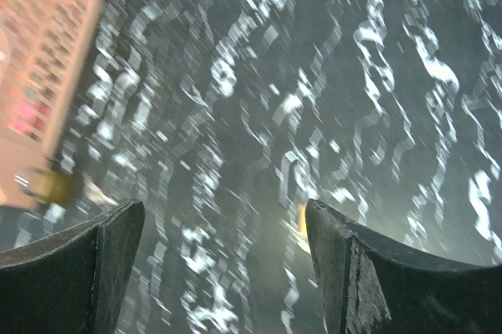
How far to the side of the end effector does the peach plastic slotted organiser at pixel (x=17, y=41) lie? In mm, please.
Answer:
Left 237 millimeters.
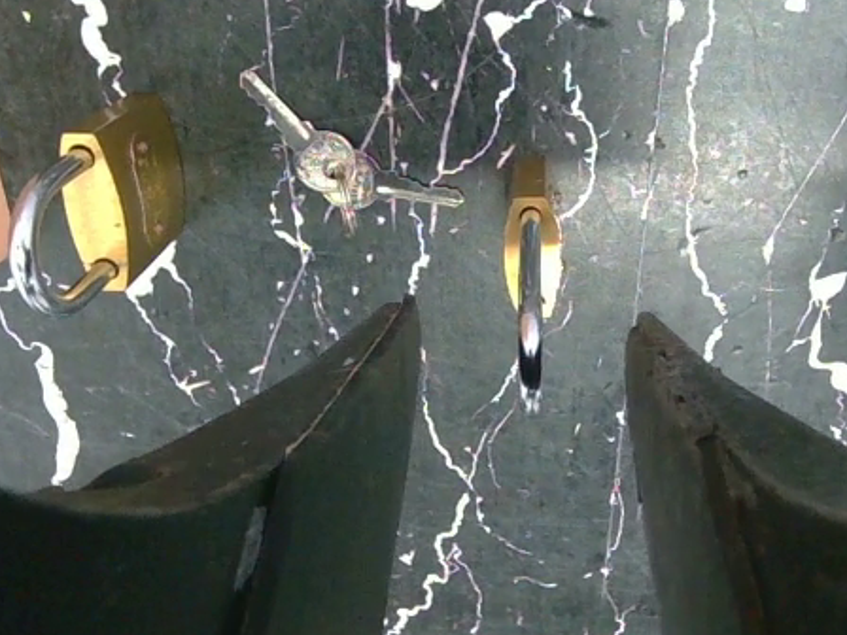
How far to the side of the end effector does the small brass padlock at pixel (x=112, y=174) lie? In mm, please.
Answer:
Left 84 millimeters.
